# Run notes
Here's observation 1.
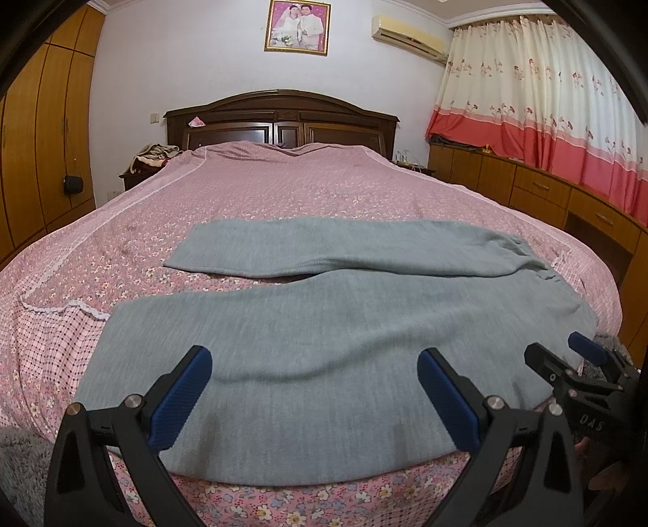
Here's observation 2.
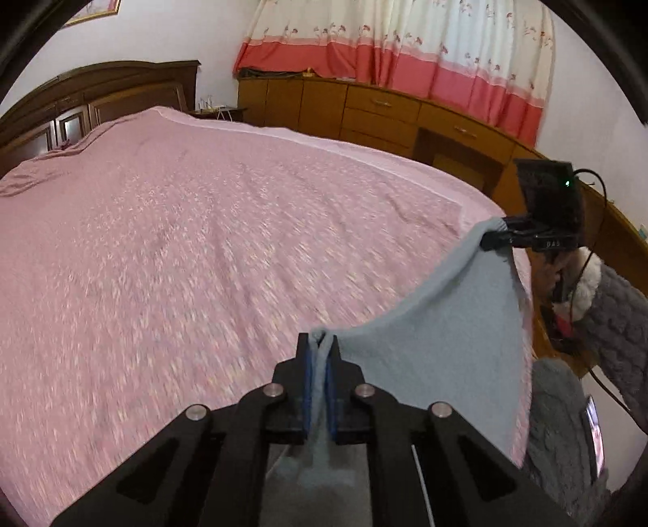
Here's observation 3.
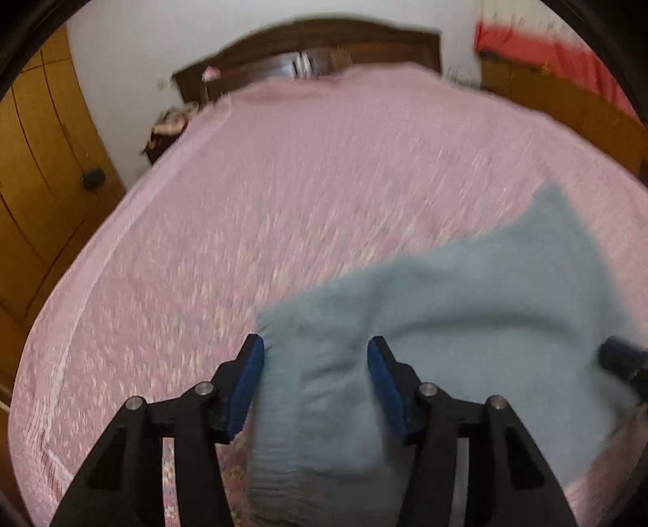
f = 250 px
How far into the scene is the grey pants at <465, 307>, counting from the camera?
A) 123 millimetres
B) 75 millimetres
A

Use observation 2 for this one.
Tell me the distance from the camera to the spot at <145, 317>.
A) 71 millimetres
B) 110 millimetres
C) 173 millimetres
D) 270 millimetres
C

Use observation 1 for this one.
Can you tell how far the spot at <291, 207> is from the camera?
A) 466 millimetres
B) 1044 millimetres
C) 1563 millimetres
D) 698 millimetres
A

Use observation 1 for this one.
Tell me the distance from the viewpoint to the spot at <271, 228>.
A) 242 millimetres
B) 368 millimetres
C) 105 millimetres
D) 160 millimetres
B

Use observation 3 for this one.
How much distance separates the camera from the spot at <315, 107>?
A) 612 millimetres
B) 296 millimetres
A

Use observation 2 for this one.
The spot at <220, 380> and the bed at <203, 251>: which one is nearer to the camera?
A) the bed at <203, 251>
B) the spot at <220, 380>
B

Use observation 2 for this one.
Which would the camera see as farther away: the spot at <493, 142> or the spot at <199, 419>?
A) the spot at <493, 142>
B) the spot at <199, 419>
A

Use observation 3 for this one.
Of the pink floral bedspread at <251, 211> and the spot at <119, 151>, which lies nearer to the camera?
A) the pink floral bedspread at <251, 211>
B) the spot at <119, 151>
A

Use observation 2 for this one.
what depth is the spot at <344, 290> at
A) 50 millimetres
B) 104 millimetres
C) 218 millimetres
C

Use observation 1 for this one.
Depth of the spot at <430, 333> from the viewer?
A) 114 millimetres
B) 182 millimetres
B

